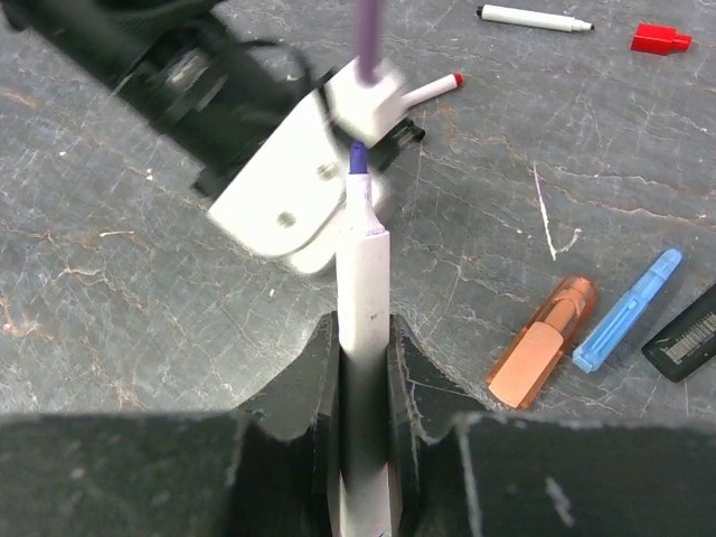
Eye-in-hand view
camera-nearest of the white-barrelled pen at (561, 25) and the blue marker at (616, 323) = blue marker
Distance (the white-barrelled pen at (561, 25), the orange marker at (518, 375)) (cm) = 25.0
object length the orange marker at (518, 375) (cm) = 8.5
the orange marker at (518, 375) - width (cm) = 2.4
